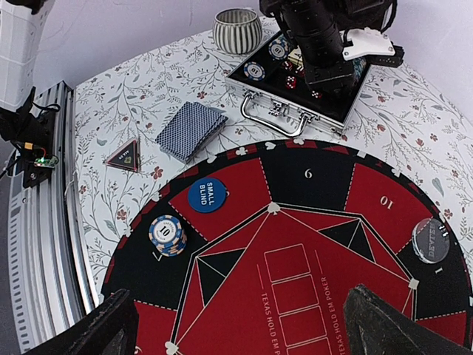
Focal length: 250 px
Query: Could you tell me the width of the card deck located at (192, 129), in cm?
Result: About 9.5 cm.
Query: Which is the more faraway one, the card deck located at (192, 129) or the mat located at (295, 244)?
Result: The card deck.
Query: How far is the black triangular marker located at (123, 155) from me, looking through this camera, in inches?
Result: About 14.1 in.
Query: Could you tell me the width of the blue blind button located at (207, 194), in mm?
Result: About 50 mm.
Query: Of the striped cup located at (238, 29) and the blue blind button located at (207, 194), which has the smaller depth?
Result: The blue blind button.
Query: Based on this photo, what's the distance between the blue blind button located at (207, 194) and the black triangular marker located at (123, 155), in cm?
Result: About 15.4 cm.
